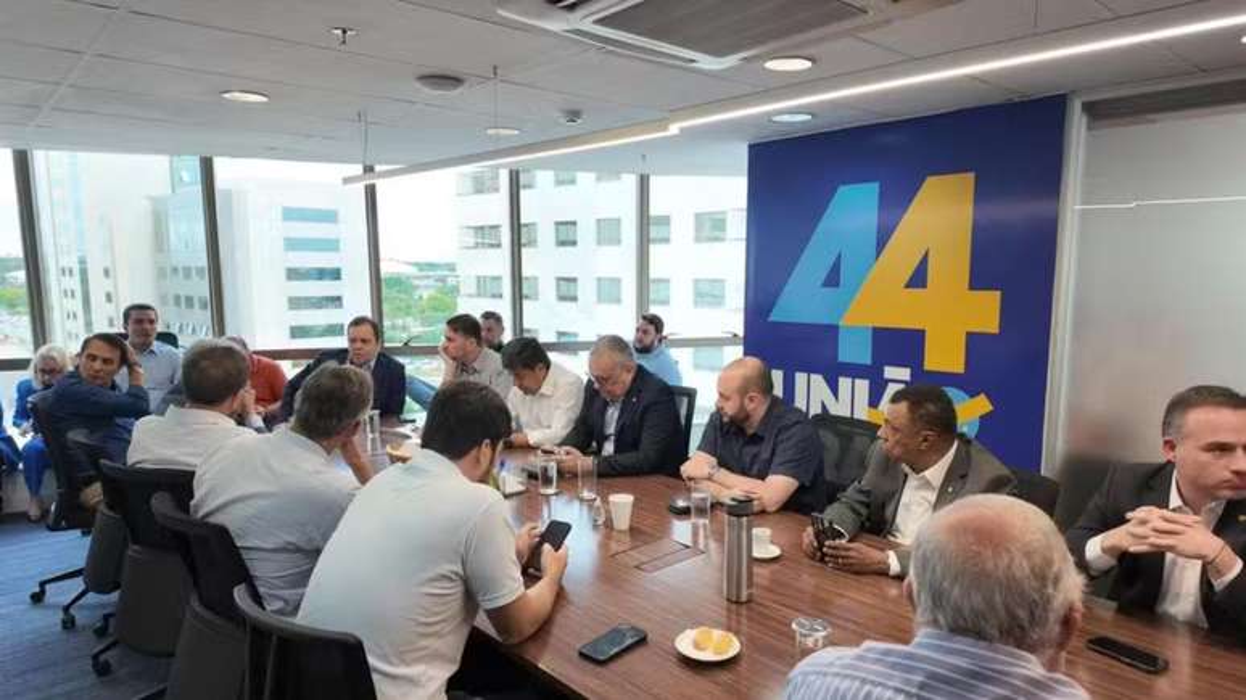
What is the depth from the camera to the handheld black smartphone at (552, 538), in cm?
200.8
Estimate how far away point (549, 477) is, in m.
2.79
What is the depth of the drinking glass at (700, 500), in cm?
239.3
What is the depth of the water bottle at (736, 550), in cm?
178.1
